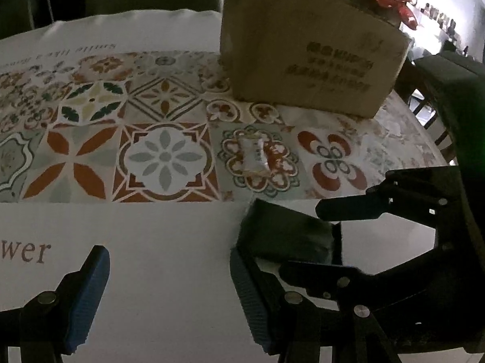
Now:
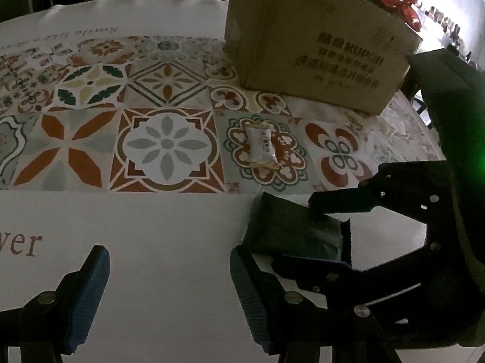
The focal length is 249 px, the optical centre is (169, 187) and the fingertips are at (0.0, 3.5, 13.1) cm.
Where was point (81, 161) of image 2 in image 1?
[85, 175]
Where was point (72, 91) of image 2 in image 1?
[75, 108]
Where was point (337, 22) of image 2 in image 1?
[325, 31]
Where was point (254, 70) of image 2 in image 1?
[248, 82]
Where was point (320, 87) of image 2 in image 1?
[313, 94]
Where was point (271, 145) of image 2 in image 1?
[263, 153]
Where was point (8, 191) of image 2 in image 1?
[18, 203]
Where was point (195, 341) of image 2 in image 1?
[193, 339]
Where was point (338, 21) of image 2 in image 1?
[326, 30]
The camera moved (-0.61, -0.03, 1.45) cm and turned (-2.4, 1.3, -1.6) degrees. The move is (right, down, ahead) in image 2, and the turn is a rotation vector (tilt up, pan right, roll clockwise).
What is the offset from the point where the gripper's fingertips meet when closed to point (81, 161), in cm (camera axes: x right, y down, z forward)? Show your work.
Match in image 1: (85, 175)
Lens distortion: small
With the camera's turn undone = (85, 175) rotated by (2.4, -1.3, 1.6) degrees = (79, 162)
Parallax in x = 79 - 81 = -2 px, too small to triangulate
Estimated depth ≈ 19.7 cm
Right of the camera ≈ -7.3 cm
Down from the camera ≈ -2.1 cm
From the fingertips = (right, down, depth) - fingertips = (-7.3, -2.1, 19.7) - (0.0, 3.5, 13.1) = (-7.3, -5.6, 6.6) cm
Would the fingertips close on that exact spot? no
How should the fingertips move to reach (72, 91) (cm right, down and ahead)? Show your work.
Match in image 1: (75, 108)
Lens distortion: too large to triangulate
Estimated depth ≈ 25.3 cm
Right of the camera ≈ -11.1 cm
Down from the camera ≈ -11.0 cm
From the fingertips = (right, down, depth) - fingertips = (-11.1, -11.0, 25.3) - (0.0, 3.5, 13.1) = (-11.1, -14.5, 12.2) cm
Would the fingertips close on that exact spot? no
